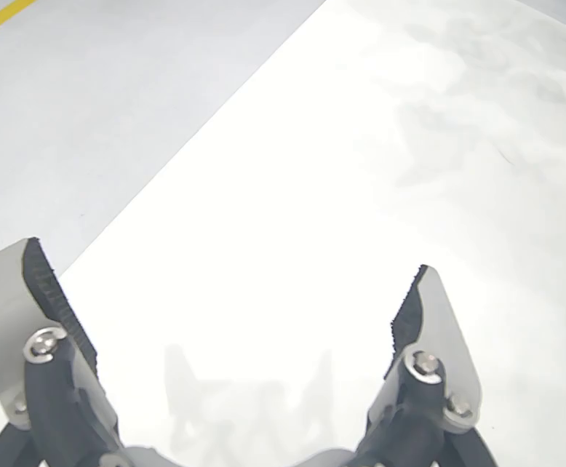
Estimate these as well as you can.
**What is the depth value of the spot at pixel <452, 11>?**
About 21.1 inches from the camera.

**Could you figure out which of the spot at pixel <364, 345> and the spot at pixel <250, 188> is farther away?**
The spot at pixel <250, 188> sits farther back.

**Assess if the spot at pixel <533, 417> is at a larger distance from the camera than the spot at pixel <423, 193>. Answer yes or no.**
no

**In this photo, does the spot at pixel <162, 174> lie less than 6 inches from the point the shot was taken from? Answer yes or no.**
no

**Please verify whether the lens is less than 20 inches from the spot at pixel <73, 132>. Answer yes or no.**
no

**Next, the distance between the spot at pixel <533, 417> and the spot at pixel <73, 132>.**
Looks like 52.6 inches.

